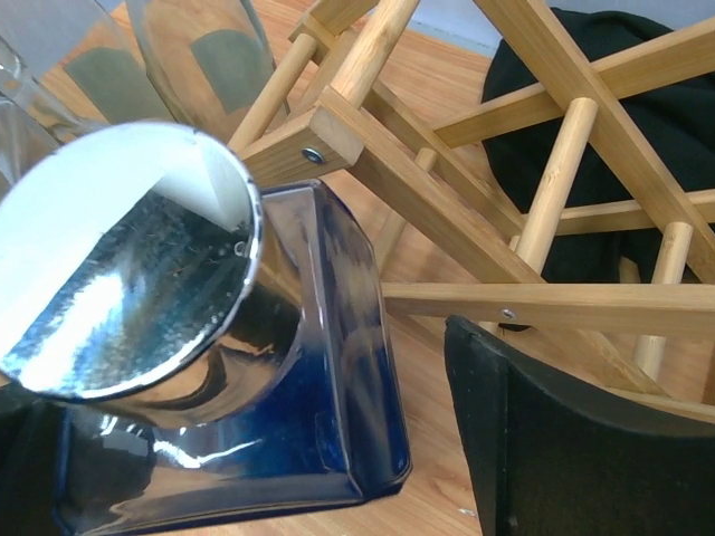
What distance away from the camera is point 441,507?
31.3cm

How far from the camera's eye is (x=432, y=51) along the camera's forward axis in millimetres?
467

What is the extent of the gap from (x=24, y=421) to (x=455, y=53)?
1.567 feet

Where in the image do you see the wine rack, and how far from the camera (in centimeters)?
(559, 176), 21.7 centimeters

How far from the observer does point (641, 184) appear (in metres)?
0.263

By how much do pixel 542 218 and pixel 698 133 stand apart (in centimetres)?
17.3

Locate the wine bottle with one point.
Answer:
(330,334)

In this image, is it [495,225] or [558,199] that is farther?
[495,225]

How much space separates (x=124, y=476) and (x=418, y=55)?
46.3 cm

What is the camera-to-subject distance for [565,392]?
0.292 feet

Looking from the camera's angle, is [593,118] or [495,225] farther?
[495,225]

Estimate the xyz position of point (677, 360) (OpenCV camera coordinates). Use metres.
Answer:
(0.215, 0.062, 0.334)

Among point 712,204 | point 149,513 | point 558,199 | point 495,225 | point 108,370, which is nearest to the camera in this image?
point 108,370

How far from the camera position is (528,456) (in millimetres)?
89

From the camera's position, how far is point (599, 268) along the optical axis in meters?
0.338

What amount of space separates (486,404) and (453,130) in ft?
0.753

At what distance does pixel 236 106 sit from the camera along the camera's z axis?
1.101 ft

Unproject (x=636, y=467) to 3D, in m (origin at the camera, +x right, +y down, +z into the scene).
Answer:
(0.033, 0.023, 0.058)

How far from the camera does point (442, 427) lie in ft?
1.090
